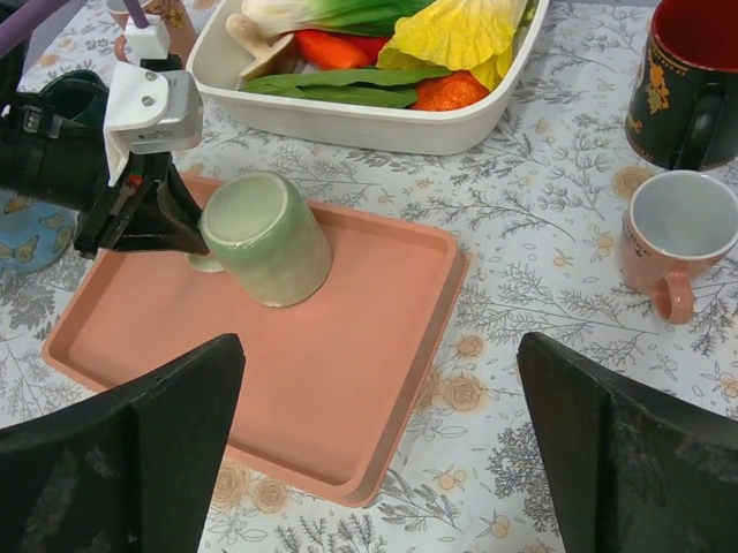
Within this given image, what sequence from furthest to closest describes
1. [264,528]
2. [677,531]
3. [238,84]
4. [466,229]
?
[238,84] > [466,229] > [264,528] > [677,531]

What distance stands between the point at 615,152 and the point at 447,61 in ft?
0.576

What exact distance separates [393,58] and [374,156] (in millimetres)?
96

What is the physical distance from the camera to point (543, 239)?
17.01 inches

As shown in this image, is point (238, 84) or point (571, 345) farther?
point (238, 84)

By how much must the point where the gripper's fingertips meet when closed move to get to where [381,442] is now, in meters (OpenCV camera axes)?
(0.006, 0.100, 0.209)

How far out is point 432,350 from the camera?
0.408 metres

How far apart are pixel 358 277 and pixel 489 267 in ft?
0.379

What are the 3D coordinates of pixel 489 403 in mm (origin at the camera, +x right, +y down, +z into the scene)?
(93, 98, 381)

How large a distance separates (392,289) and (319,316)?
0.220 ft

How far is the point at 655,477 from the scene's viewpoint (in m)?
0.074

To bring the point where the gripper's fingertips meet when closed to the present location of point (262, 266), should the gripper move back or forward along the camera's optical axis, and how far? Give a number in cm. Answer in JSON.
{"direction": "forward", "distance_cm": 23.8}

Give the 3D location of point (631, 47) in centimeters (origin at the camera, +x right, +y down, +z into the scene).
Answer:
(27.0, -23.6, 50.4)

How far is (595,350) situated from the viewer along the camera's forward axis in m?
0.379

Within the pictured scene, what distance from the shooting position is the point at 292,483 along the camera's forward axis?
359 millimetres

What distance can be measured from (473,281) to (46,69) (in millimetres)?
728

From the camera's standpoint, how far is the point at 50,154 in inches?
12.41

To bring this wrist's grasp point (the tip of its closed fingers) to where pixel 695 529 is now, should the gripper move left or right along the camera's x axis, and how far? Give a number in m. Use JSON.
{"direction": "right", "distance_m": 0.040}

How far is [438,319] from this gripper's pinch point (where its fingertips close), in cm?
26.2

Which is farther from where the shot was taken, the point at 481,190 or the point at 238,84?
the point at 238,84

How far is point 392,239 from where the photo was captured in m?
0.448

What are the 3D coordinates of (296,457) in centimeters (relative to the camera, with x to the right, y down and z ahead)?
(-5.5, 14.0, 38.3)

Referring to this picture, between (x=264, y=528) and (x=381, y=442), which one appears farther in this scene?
(x=264, y=528)

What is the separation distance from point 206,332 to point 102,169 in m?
0.176

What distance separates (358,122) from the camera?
0.469 meters

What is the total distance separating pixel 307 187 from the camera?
20.70 inches

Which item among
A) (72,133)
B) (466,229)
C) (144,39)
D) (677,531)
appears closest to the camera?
(677,531)
